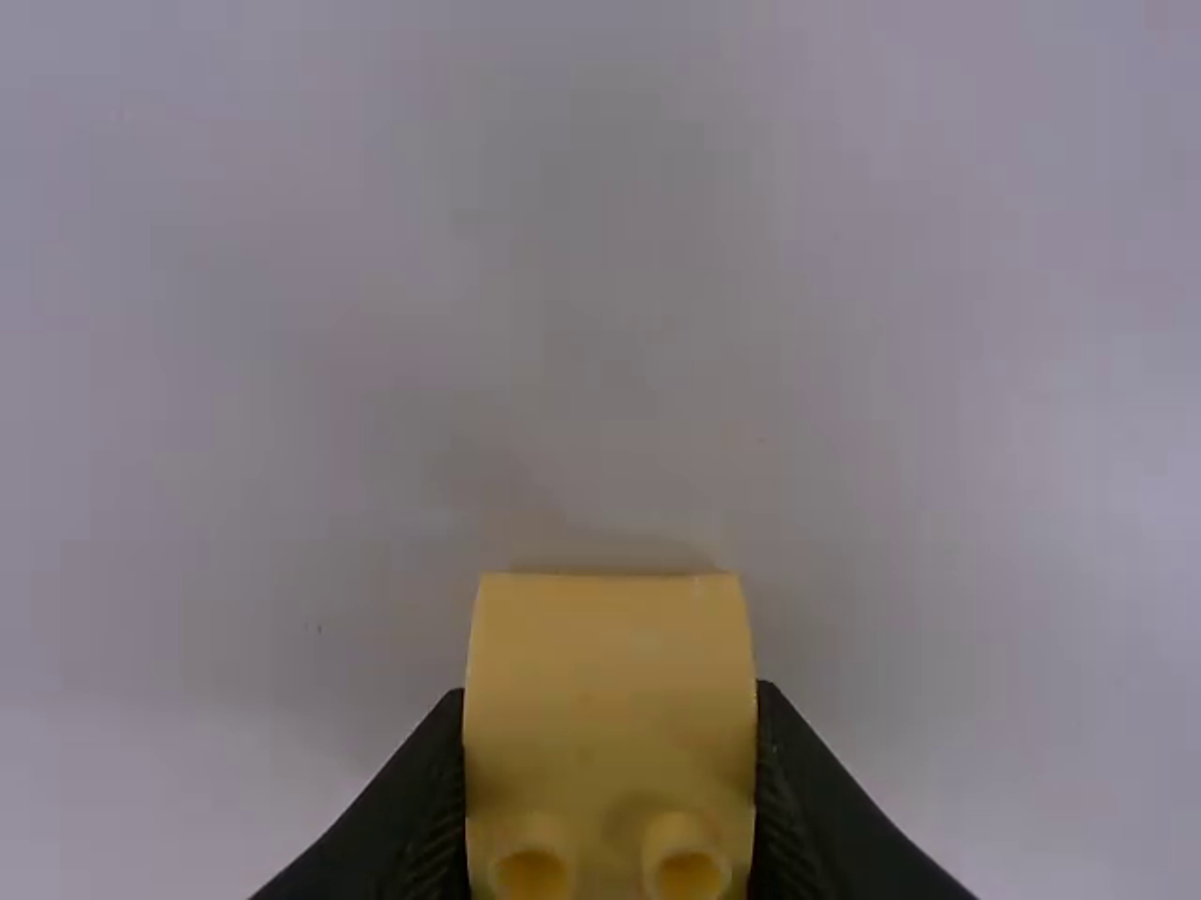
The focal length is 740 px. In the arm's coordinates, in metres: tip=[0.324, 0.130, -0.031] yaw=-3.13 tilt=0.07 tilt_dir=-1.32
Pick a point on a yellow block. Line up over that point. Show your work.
Yellow block: pixel (610, 677)
Spot straight below the gripper: (608, 728)
Offset right in the picture ≈ 0.000 m
Offset up in the picture ≈ 0.017 m
Picture right, in the arm's axes = (cos(yaw), sin(yaw)) = (cos(-3.13), sin(-3.13)) = (-1.000, -0.012)
Picture up, in the arm's axes = (-sin(yaw), cos(yaw)) = (0.012, -1.000)
Move = offset right × picture right + offset up × picture up = 0.000 × (-1.000, -0.012) + 0.017 × (0.012, -1.000) = (0.000, -0.017) m
Target = tip + move = (0.324, 0.130) + (0.000, -0.017) = (0.324, 0.113) m
Distance to move = √(0.000² + (-0.017)²) = 0.017 m
Lined up before moving (within 0.02 m)? 0.017 < 0.02, so yes
